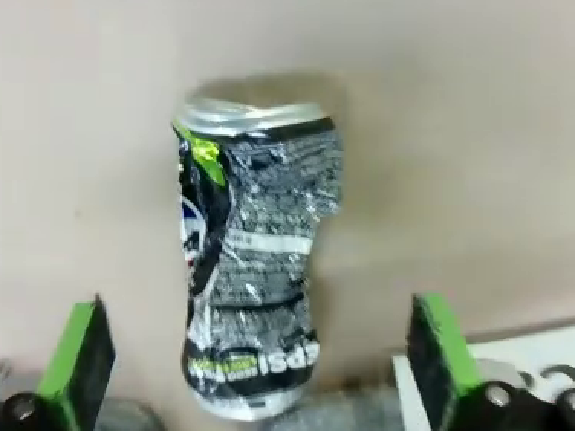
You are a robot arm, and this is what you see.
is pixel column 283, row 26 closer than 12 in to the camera Yes.
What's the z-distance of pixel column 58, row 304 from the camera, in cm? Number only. 26.7
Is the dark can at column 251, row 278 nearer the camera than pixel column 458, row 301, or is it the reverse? dark can at column 251, row 278
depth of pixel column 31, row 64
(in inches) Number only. 8.8
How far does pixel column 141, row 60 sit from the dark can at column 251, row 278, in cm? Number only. 10.1
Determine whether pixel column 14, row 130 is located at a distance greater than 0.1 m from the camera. Yes.
